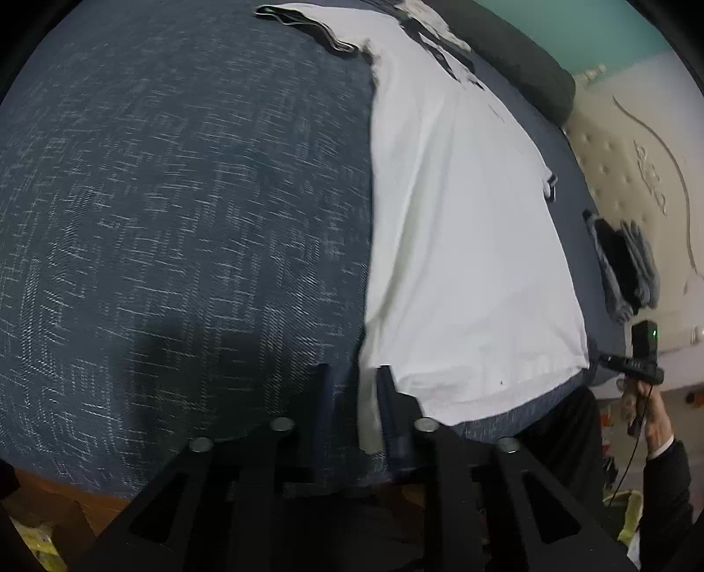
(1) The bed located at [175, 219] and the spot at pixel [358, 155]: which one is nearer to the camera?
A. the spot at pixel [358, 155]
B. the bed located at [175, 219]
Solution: B. the bed located at [175, 219]
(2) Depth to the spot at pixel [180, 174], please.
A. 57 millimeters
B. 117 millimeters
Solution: B. 117 millimeters
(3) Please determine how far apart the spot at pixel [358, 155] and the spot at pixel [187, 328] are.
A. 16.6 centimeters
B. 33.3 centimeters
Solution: A. 16.6 centimeters
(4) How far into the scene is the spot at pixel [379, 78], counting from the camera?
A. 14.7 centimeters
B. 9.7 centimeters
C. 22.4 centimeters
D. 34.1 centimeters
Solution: C. 22.4 centimeters
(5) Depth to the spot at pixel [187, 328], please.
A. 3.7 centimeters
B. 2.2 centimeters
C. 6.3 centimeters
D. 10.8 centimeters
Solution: D. 10.8 centimeters
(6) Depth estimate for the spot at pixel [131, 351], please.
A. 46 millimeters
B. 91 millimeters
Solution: B. 91 millimeters
